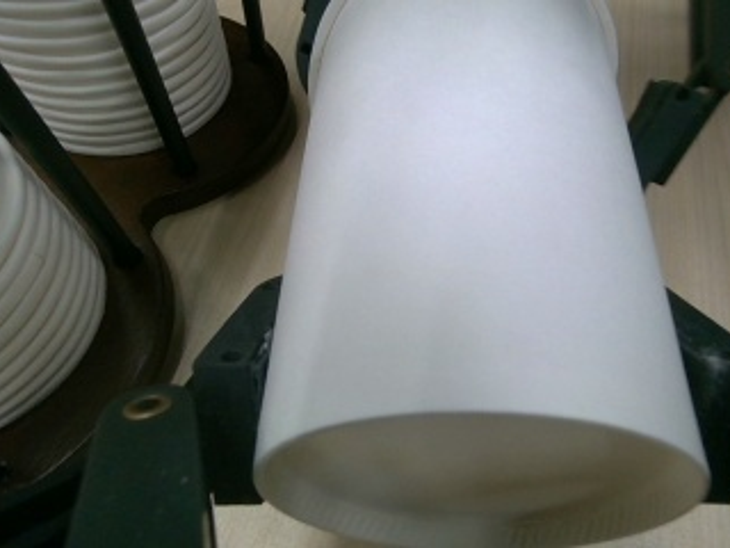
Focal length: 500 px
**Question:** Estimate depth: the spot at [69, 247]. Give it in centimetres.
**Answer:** roughly 13.3 centimetres

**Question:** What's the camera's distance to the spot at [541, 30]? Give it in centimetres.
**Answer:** roughly 7.2 centimetres

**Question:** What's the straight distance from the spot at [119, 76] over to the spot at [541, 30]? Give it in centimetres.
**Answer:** roughly 13.0 centimetres

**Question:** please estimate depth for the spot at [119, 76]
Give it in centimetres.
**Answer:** roughly 15.4 centimetres

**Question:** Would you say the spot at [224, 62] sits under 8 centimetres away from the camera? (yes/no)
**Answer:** no

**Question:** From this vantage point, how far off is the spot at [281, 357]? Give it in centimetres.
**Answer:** roughly 6.3 centimetres

